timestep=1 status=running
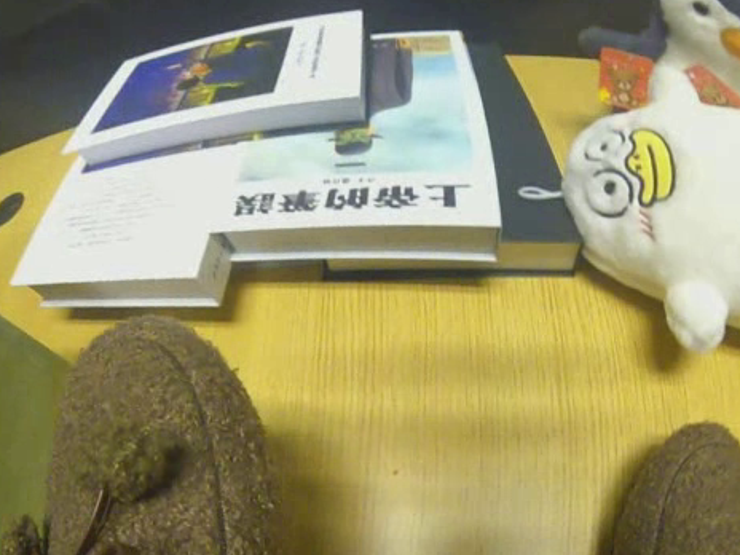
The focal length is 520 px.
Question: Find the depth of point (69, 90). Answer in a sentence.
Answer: Its depth is about 57.1 centimetres.

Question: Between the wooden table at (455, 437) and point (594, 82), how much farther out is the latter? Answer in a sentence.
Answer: Point (594, 82) is farther by 18.0 centimetres.

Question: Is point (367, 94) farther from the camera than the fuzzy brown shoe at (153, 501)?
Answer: Yes

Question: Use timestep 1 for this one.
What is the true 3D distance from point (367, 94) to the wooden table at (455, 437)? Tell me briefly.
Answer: Around 27.2 centimetres, point to point.

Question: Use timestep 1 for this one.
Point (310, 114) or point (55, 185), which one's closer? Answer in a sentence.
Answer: I'd say point (310, 114).

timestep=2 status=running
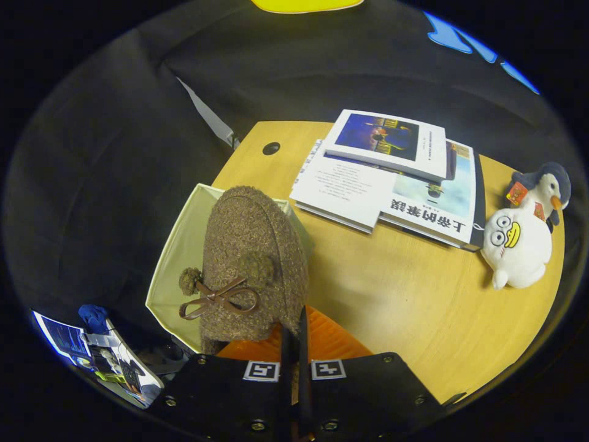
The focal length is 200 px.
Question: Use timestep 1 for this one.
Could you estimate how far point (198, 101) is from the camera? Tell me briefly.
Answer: Depth: 35.9 centimetres.

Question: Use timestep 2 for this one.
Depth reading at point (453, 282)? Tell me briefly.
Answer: Estimated at 27.2 centimetres.

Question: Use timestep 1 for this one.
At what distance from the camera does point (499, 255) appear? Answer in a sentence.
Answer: I'd estimate 31.4 centimetres.

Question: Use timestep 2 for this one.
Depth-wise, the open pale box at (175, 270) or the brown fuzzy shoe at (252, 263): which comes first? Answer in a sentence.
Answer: The brown fuzzy shoe is nearer the lens.

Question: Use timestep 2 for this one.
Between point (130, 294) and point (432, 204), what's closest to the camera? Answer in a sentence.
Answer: Point (432, 204) is closer.

